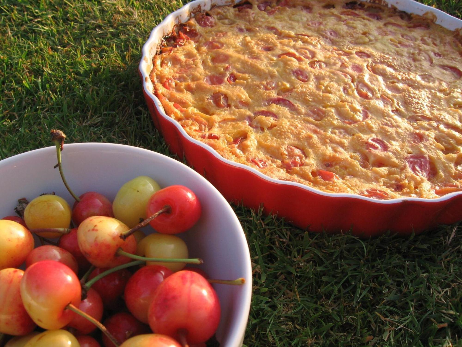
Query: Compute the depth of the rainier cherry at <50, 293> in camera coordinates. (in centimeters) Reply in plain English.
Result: The rainier cherry at <50, 293> sits 20.1 cm from the camera.
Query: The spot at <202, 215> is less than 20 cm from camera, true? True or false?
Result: False
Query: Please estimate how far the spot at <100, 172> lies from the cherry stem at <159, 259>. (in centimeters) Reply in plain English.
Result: A string stretched from the spot at <100, 172> to the cherry stem at <159, 259> would measure 6.0 cm.
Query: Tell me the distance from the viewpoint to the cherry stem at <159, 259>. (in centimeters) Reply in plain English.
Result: From the viewpoint of this photo, the cherry stem at <159, 259> is 22.5 cm away.
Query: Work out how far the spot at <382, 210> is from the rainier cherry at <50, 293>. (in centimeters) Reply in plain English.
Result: From the spot at <382, 210> to the rainier cherry at <50, 293> it is 16.2 cm.
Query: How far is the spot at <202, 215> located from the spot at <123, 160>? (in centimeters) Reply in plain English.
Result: From the spot at <202, 215> to the spot at <123, 160> it is 4.1 cm.
